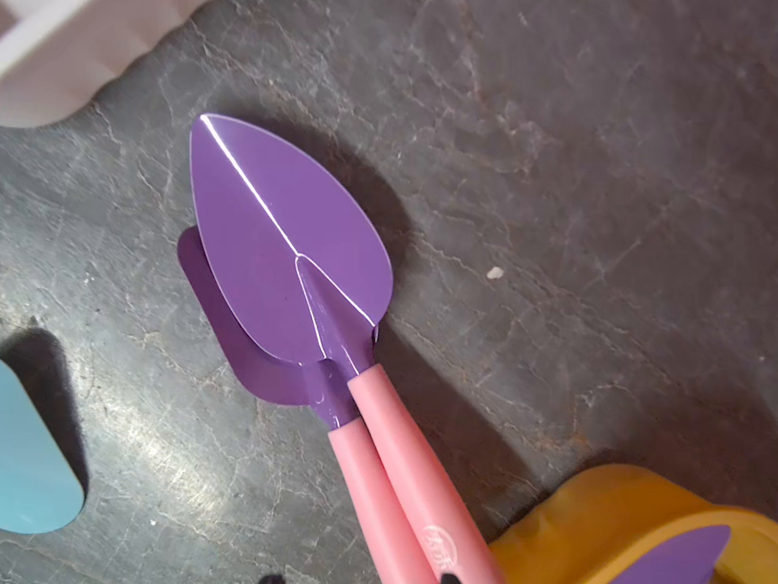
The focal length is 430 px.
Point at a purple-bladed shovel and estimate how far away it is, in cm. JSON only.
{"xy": [279, 381], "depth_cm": 19.8}
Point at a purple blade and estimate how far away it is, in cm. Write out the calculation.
Pixel: (296, 253)
Endpoints: (216, 278), (356, 203)
Size in the image = √((356 − 216)² + (278 − 203)²) = 159 px
Real size ≈ 6.7 cm
Depth = focal length × real size ÷ size in the image = 430 × 6.7 ÷ 159 = 18.1 cm
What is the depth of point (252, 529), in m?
0.22
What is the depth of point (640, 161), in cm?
19.8
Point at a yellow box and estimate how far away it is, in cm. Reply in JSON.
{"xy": [617, 510], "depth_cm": 18.4}
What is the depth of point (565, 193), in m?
0.20
